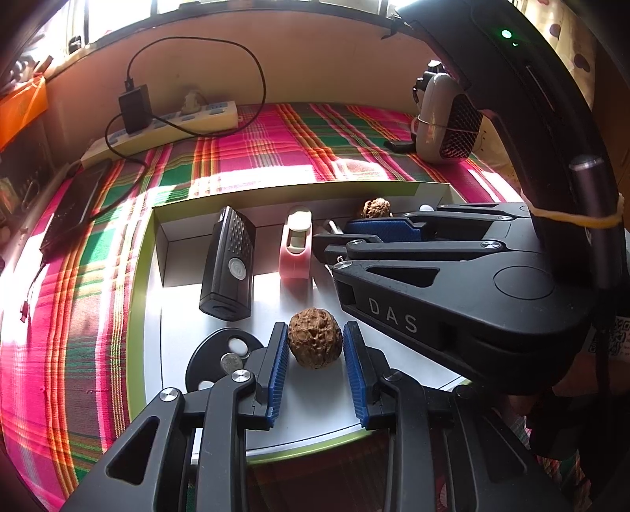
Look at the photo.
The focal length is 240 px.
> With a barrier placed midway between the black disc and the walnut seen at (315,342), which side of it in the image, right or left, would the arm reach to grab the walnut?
Right.
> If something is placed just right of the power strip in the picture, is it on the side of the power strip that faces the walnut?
Yes.
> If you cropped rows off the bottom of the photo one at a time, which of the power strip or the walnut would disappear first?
The walnut.
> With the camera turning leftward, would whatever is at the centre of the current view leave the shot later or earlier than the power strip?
Earlier.
